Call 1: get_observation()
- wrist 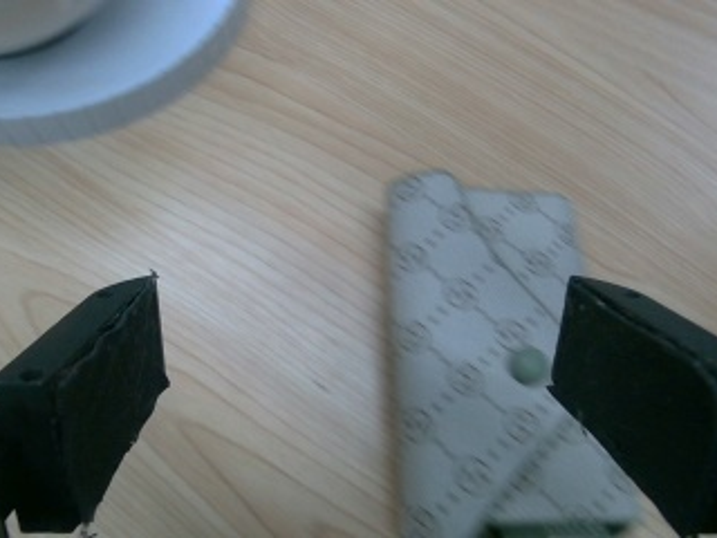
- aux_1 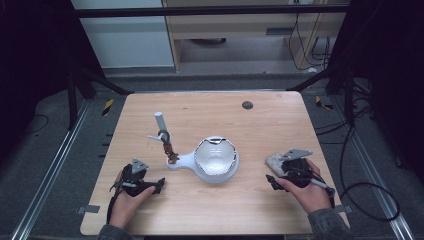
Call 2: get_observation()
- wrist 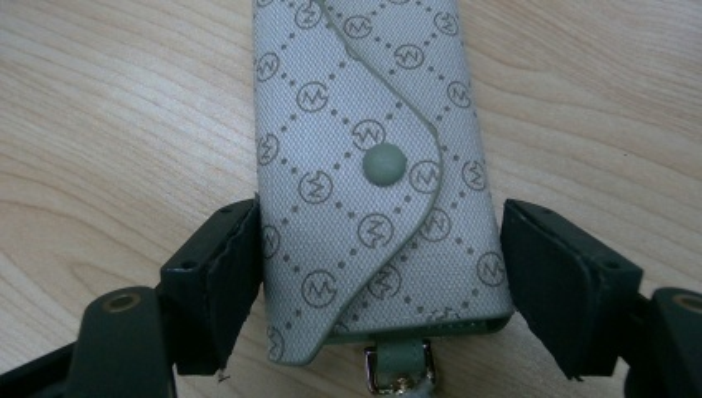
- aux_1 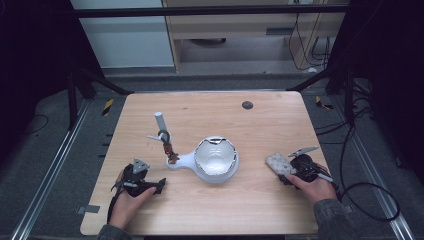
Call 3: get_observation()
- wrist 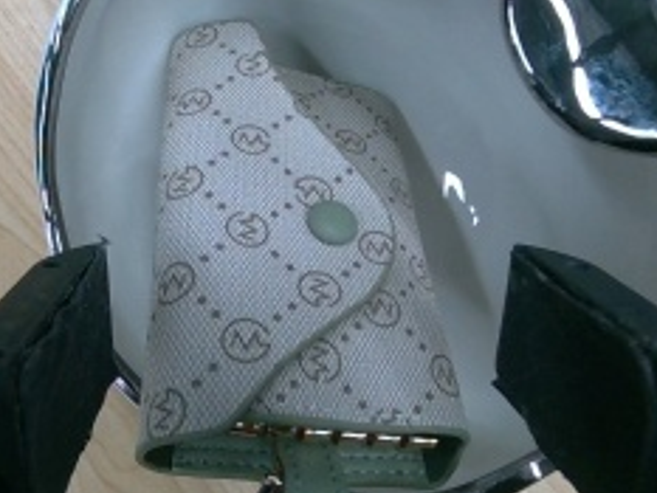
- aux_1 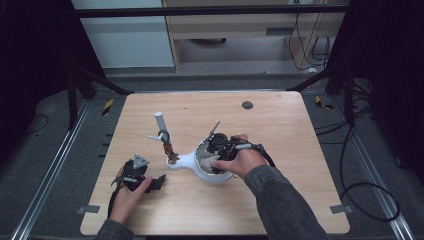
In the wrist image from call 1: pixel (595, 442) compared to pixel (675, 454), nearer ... pixel (675, 454)
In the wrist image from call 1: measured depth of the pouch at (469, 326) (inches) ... 5.5
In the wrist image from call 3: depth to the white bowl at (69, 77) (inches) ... 4.4
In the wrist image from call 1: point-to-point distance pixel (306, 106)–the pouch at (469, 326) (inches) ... 4.3
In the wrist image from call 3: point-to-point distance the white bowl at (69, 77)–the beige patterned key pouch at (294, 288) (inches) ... 2.3
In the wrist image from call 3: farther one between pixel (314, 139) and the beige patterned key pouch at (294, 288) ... pixel (314, 139)
